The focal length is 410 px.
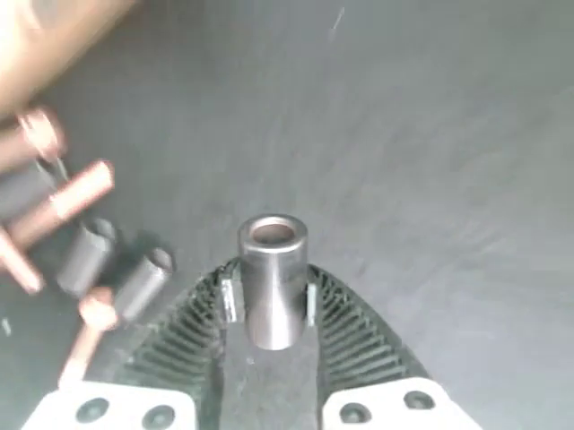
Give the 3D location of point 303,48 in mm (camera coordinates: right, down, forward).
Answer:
(9, -73, 185)

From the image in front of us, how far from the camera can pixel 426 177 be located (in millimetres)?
207

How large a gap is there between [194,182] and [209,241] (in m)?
0.033

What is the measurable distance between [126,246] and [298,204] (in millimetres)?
92

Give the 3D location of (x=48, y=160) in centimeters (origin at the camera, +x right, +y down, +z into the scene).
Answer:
(-10.9, -2.2, 19.0)

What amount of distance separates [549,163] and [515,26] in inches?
2.75

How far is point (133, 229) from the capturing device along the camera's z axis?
0.691 feet

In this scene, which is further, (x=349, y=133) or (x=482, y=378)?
(x=482, y=378)

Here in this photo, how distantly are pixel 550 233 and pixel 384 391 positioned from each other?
0.189m

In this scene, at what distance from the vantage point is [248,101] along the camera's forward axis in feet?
0.629

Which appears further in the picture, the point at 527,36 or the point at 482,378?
the point at 482,378

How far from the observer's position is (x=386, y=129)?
0.649 feet

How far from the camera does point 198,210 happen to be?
20.8cm

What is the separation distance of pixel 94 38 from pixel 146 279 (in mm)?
113

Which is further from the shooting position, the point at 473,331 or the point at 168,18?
the point at 473,331

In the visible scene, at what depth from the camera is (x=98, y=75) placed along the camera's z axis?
0.186 meters

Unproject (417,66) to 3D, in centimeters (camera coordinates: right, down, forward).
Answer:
(6.2, -6.6, 18.9)

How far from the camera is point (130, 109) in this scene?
0.191m

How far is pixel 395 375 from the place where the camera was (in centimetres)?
8.3

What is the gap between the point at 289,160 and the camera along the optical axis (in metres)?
0.202

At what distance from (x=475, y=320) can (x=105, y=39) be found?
0.240m
